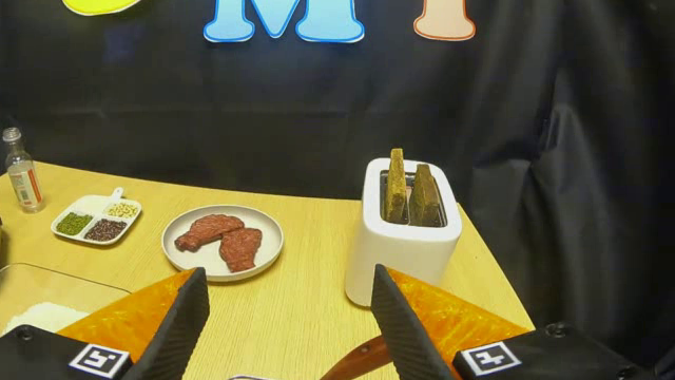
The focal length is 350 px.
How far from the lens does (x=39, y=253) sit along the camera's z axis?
15.91 inches

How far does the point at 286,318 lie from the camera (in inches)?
16.36

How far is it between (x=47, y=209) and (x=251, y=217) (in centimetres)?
44.5

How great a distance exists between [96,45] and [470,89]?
0.924 m

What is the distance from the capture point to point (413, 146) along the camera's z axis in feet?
2.713

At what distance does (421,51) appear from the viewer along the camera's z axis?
2.345 ft

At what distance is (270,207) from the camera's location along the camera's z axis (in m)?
0.669

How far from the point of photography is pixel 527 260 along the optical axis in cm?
79.5

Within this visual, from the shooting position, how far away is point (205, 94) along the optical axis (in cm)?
69.1

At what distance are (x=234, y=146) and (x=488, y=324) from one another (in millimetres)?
741

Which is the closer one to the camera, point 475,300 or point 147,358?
point 147,358

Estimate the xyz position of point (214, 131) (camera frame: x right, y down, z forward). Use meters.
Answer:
(-0.282, -0.148, 0.736)

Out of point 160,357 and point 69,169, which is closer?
point 160,357

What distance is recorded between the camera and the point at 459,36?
706 mm

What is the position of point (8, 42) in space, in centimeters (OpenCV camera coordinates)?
(-85.4, -39.0, 48.3)

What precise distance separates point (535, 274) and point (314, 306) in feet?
2.114

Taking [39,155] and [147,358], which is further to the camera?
[39,155]

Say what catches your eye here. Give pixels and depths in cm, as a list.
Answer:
- bottle (22, 169): 44.1 cm
- toaster (403, 233): 37.6 cm
- divided bean dish (98, 220): 51.6 cm
